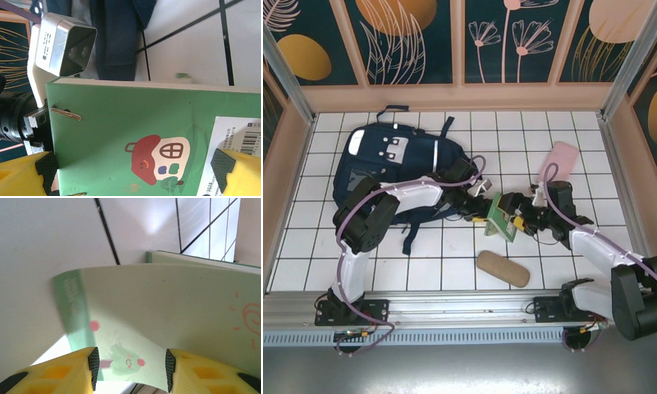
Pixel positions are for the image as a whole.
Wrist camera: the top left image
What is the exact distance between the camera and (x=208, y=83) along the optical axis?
142 mm

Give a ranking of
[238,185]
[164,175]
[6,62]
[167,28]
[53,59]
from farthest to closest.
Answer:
[6,62] > [167,28] > [53,59] > [164,175] > [238,185]

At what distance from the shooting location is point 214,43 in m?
0.13

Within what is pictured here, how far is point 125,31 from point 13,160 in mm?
167

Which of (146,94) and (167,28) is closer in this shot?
(146,94)

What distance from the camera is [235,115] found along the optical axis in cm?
8.2

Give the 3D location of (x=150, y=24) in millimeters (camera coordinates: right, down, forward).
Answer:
(24, -91, 195)

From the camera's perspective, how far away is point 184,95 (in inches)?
3.08

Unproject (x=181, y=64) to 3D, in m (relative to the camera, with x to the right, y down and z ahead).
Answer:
(0.052, -0.036, 0.164)

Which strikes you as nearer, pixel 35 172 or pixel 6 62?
pixel 35 172

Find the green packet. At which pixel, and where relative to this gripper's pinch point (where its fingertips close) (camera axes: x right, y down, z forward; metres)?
(122,135), offset (-0.006, -0.016, -0.007)

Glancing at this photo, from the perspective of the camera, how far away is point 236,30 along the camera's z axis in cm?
11.9

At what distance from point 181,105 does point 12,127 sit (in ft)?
0.53

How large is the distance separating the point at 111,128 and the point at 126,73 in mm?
148

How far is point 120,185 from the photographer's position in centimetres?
9.8

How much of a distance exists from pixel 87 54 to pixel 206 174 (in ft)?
0.42

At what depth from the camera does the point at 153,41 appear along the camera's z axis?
0.634ft

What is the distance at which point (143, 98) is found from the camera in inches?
3.09
